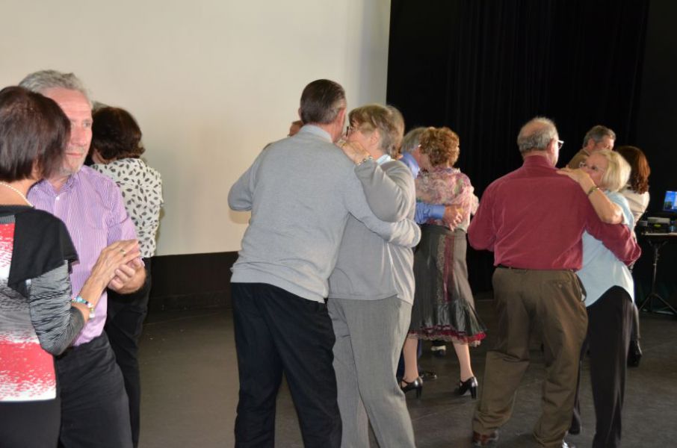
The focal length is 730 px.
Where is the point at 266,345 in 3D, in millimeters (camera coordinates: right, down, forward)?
(-255, 430, 2578)

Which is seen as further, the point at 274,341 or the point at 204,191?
the point at 204,191

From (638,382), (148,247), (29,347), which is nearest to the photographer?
(29,347)

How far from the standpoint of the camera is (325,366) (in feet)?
8.47

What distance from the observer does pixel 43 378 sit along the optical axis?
1.58 m

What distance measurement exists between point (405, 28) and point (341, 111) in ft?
19.6

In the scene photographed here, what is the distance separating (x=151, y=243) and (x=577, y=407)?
2400 mm

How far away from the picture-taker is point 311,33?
24.7 ft

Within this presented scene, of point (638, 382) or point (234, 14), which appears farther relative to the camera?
point (234, 14)

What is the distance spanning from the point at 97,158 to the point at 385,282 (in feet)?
4.55

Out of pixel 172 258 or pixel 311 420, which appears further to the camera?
pixel 172 258

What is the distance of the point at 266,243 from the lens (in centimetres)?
255

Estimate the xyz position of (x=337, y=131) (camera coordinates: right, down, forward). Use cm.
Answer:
(0, -35, 275)

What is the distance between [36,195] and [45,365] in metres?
0.51

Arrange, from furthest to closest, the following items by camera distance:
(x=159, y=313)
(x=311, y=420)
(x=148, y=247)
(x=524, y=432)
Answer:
(x=159, y=313) > (x=524, y=432) > (x=148, y=247) > (x=311, y=420)

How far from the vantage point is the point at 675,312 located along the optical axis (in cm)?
780

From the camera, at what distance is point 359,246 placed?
2.86 meters

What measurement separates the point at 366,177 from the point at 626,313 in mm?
1585

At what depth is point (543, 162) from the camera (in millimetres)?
3496

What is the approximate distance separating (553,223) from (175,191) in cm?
407

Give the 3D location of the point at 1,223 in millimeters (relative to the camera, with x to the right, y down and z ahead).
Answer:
(-697, -1, 1504)

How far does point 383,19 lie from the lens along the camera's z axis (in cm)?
834

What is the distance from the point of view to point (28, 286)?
1522 millimetres
